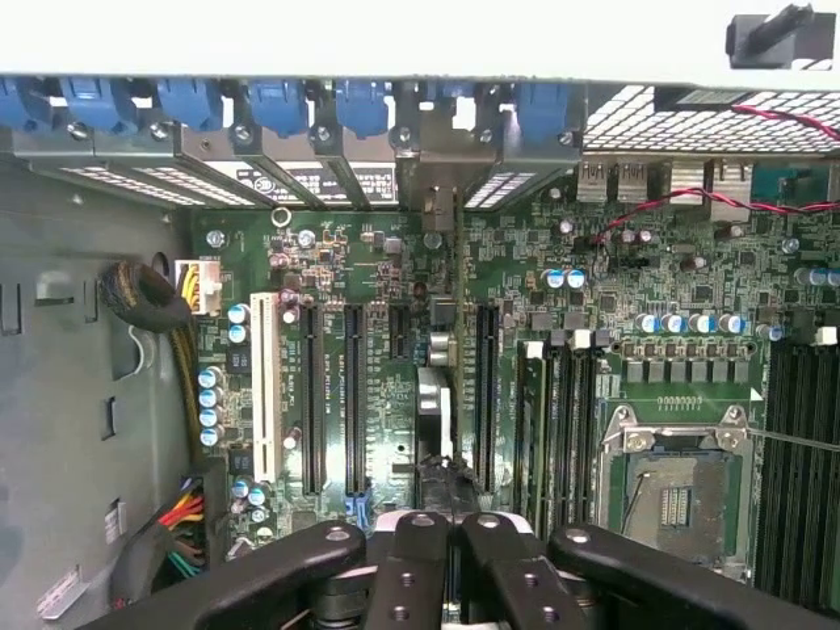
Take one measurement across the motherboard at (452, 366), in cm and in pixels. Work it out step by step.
Actual size ≈ 27.4 cm
Edges: (200, 353), (770, 383)
Size in the image = √((770 − 200)² + (383 − 353)²) = 571 px
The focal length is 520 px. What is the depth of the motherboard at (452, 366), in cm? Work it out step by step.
Distance = focal length × actual size ÷ size in the image = 520 × 27.4 ÷ 571 = 25.0 cm
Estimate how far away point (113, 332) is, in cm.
18.6
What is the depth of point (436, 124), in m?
0.13
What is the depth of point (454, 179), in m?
0.16
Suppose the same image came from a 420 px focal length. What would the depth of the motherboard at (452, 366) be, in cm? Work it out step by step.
Distance = focal length × actual size ÷ size in the image = 420 × 27.4 ÷ 571 = 20.2 cm
